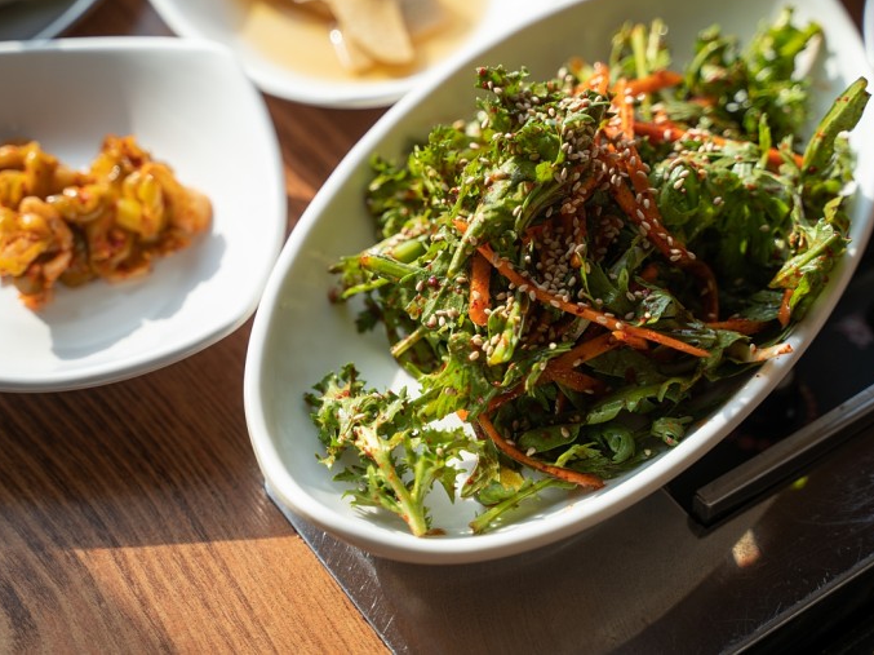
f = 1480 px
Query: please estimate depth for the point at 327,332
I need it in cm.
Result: Roughly 34.6 centimetres from the viewpoint.
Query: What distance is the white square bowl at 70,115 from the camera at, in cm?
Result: Close to 40.7 centimetres.
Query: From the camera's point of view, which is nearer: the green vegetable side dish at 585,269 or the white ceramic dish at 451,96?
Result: The green vegetable side dish is nearer.
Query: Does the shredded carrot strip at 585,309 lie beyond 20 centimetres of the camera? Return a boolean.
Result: True
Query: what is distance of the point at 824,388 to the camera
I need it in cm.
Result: About 37.1 centimetres from the camera.
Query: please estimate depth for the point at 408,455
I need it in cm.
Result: Somewhere near 32.0 centimetres.
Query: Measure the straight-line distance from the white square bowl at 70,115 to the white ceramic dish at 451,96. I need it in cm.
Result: 11.1 centimetres
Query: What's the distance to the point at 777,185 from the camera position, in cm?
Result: Somewhere near 34.1 centimetres.
